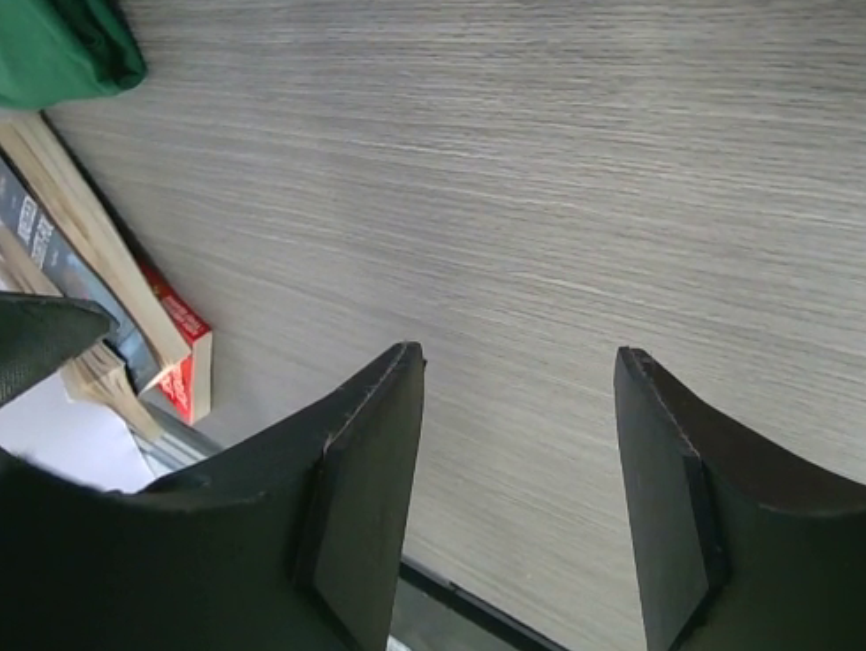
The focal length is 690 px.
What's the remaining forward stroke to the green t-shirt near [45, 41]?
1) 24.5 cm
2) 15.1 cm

1)

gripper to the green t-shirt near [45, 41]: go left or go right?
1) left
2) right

1)

